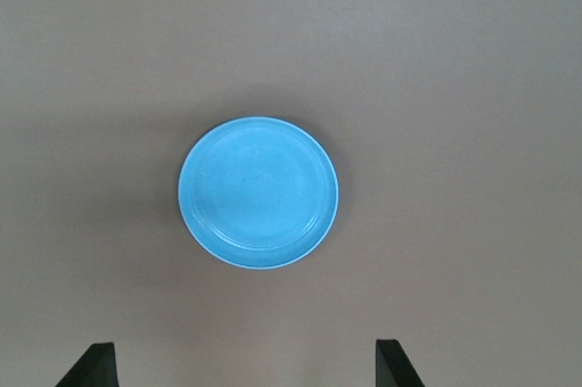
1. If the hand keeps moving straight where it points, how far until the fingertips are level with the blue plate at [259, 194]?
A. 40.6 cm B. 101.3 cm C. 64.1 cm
A
